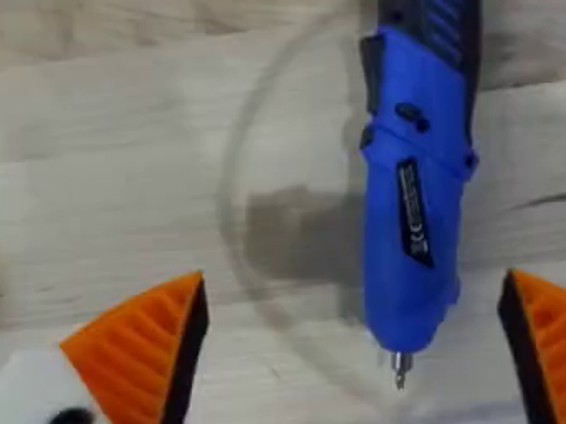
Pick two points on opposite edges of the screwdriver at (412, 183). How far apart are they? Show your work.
Real size ≈ 4.6 cm
Edge pixels: (368, 183), (465, 183)
Size in pixels = 465 − 368 = 97 px
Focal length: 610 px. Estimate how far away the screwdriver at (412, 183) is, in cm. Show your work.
Distance = focal length × real size ÷ size in pixels = 610 × 4.6 ÷ 97 = 28.9 cm
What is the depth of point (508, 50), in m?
0.301
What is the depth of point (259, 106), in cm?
30.9
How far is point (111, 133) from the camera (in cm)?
31.4
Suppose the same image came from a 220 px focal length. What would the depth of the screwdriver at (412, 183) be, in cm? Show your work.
Distance = focal length × real size ÷ size in pixels = 220 × 4.6 ÷ 97 = 10.4 cm
